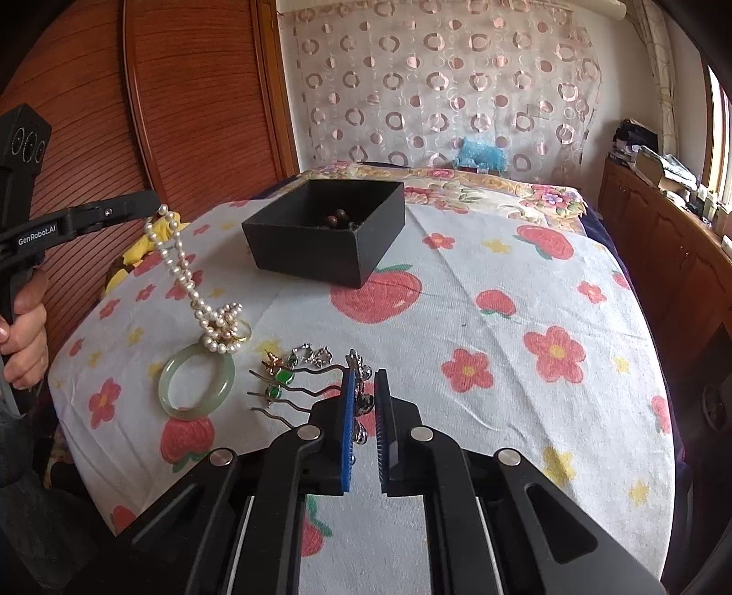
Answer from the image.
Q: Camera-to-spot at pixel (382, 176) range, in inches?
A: 51.3 in.
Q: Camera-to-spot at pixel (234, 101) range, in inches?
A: 34.9 in.
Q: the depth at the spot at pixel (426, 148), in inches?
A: 71.5 in.
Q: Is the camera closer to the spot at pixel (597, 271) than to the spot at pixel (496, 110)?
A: Yes.
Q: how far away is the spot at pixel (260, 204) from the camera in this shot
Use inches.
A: 17.6 in.
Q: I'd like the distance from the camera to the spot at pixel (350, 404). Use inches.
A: 3.8 in.
